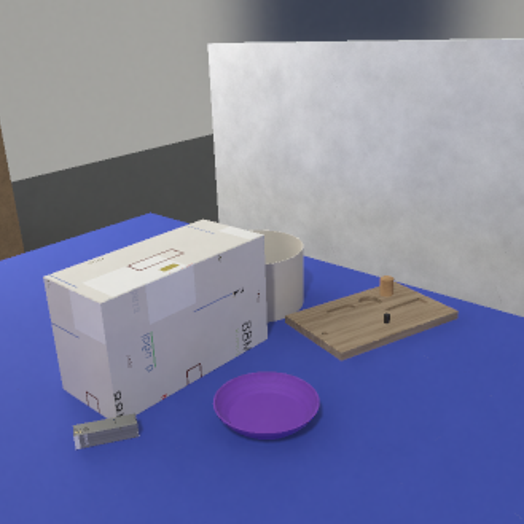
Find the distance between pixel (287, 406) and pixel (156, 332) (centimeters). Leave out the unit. 13.7
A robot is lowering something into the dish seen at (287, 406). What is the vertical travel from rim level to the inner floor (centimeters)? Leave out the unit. 1.5
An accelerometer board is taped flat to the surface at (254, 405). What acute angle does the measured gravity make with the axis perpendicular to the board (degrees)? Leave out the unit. 0
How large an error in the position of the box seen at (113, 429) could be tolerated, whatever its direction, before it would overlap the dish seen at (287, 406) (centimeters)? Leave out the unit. 6.7
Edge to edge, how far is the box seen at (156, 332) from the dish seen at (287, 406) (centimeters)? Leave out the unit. 4.7
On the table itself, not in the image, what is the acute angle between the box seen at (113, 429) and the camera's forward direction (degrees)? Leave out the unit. 72
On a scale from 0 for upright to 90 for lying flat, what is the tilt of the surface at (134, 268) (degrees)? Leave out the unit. 90
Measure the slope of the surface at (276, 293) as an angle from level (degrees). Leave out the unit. 89
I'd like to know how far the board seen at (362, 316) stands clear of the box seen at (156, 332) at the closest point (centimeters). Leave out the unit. 3.8
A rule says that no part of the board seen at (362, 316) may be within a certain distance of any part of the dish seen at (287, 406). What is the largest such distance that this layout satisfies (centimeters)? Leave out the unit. 7.7
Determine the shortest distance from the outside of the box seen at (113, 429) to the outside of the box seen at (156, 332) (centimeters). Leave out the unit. 0.7
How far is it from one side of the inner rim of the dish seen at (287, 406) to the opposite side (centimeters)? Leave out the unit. 9.0
